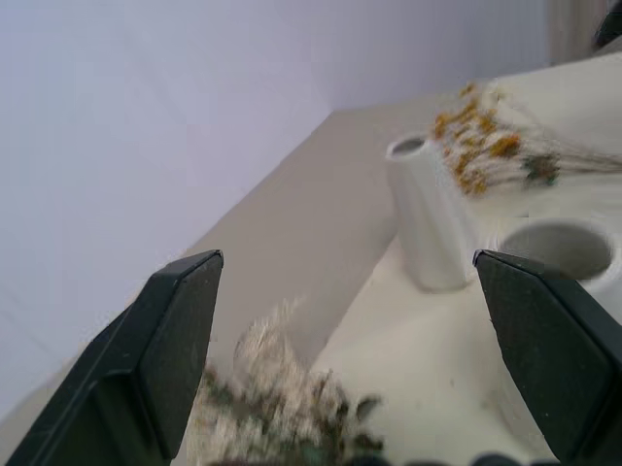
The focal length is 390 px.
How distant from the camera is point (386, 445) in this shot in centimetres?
28.0

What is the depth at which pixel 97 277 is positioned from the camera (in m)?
0.606

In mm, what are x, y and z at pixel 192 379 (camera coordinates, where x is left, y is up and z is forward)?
(26, -30, 82)

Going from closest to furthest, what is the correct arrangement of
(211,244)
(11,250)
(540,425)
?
(540,425) < (11,250) < (211,244)

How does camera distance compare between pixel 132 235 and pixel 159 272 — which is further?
pixel 132 235

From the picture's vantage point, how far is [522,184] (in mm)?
443

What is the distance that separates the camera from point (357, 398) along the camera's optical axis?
31.9 centimetres

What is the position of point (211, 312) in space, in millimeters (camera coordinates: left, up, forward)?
(25, -19, 97)

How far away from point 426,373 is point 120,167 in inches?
22.13

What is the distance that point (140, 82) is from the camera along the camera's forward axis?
25.15 inches

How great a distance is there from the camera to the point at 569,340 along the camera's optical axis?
2.68 inches

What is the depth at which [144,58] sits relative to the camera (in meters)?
0.640

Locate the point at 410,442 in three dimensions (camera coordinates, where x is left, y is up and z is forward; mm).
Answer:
(-71, -147, 274)

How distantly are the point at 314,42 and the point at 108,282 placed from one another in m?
0.732

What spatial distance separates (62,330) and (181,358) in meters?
0.621

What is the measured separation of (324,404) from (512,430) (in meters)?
0.129

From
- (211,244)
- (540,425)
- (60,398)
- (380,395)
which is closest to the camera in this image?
(60,398)

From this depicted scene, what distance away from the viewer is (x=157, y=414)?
0.066 m

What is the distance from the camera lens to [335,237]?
528mm

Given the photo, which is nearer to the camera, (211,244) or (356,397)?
(356,397)

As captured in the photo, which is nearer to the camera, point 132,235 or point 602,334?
point 602,334

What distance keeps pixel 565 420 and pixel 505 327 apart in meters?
0.025

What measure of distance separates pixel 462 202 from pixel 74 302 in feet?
1.874
